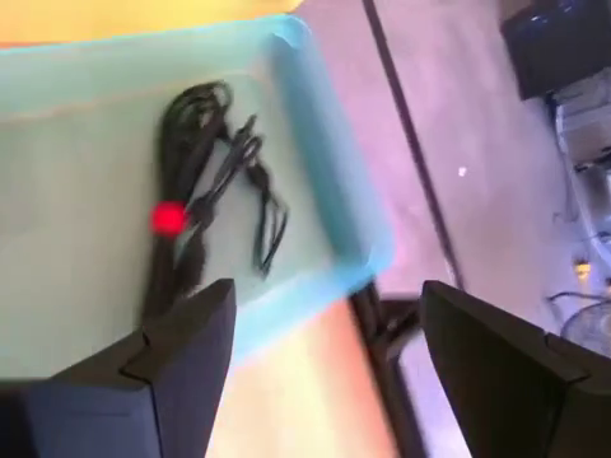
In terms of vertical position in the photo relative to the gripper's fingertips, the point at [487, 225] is further up.
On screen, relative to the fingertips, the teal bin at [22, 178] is higher.
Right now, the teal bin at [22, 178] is 20.9 cm from the gripper tips.
